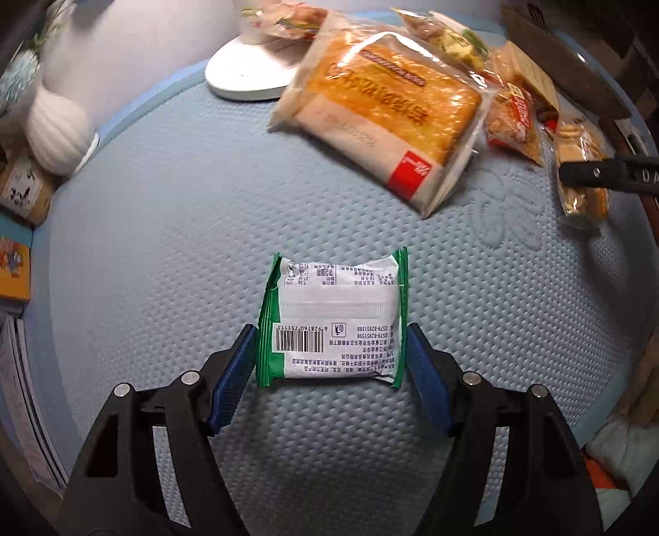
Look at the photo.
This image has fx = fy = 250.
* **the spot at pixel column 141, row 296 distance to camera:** 5.3 inches
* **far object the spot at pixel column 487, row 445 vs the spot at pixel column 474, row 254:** The spot at pixel column 474, row 254
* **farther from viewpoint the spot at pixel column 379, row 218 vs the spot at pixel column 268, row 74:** The spot at pixel column 268, row 74
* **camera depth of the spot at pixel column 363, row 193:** 5.6 inches
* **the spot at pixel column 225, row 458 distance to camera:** 4.2 inches
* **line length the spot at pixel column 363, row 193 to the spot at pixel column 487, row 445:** 5.3 inches
